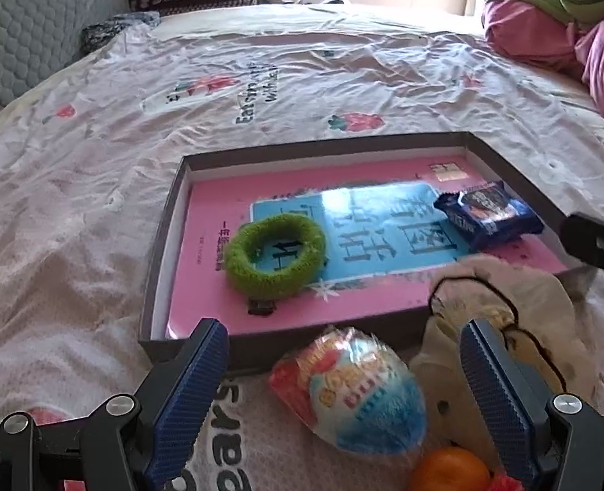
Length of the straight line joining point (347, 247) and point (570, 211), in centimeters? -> 22.3 cm.
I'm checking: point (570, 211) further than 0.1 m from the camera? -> Yes.
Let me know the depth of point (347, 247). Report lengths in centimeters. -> 29.6 cm.
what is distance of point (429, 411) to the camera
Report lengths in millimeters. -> 173 mm.
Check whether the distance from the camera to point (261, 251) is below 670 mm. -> Yes.
